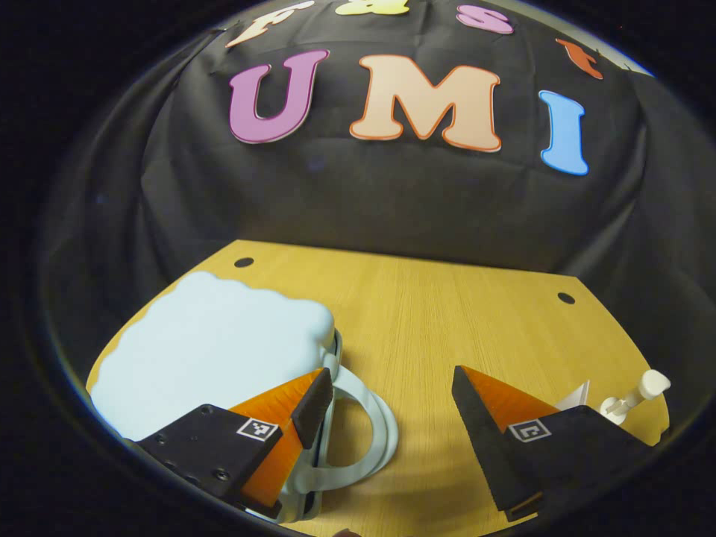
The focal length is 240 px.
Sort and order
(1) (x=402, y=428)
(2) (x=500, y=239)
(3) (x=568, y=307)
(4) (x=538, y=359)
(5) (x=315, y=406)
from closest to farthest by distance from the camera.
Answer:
(5) (x=315, y=406) → (1) (x=402, y=428) → (4) (x=538, y=359) → (3) (x=568, y=307) → (2) (x=500, y=239)

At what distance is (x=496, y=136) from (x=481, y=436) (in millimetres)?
603

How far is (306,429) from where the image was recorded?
0.089 meters

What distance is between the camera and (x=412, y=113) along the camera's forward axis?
0.411 metres

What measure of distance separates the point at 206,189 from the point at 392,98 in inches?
23.29

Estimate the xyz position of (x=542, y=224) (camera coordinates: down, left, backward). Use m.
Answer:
(-0.137, -0.479, -0.481)

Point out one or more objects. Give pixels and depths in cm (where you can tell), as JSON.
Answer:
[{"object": "wooden table", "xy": [432, 321], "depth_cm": 39.4}, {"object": "pale blue suitcase", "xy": [209, 354]}]

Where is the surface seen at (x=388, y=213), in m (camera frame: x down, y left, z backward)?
(-0.151, -0.071, -0.561)

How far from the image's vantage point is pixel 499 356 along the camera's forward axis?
1.005 feet

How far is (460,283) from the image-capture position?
0.501 m

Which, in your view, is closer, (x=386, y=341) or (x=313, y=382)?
(x=313, y=382)

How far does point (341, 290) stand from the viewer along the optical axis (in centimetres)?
48.1

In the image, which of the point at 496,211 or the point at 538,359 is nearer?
the point at 538,359

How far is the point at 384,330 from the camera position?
0.379m

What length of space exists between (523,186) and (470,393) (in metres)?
0.583

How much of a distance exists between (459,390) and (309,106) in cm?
61.9

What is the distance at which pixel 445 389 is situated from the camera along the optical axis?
265mm

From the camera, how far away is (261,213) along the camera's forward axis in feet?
2.034
